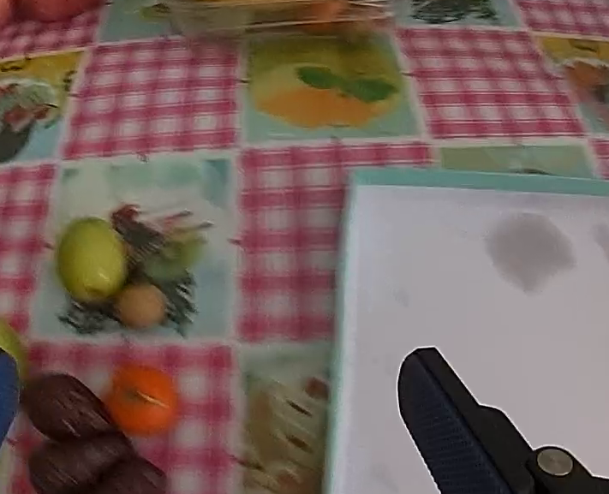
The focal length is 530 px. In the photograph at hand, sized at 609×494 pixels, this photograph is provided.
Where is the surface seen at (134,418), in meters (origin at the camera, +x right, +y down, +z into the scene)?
(-0.078, 0.083, 0.233)

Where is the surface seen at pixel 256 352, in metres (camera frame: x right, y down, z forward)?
(-0.024, 0.056, 0.276)

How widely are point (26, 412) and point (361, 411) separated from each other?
0.564 feet

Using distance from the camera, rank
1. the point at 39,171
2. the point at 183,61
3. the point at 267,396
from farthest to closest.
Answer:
the point at 183,61 → the point at 39,171 → the point at 267,396

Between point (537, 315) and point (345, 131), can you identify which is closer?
point (537, 315)

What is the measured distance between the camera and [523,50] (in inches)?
15.07

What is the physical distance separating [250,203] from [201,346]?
92 millimetres

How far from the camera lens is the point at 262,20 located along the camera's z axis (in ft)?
1.101

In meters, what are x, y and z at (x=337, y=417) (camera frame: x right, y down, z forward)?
(0.018, 0.081, 0.243)

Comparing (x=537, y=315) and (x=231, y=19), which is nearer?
(x=537, y=315)

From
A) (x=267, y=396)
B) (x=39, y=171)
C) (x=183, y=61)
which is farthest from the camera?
(x=183, y=61)

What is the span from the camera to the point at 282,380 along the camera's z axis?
0.269 m

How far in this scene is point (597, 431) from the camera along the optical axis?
249mm

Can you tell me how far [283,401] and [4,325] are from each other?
0.512 feet

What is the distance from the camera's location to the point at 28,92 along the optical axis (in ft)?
1.167

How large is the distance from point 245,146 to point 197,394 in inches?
6.12

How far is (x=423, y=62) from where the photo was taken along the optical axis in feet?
1.204

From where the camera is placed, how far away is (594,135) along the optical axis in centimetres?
33.2

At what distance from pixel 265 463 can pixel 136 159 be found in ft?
0.671

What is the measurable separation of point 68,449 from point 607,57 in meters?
0.486

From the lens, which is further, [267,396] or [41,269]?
[41,269]

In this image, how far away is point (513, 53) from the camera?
37.9cm

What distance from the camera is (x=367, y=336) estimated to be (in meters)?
0.277
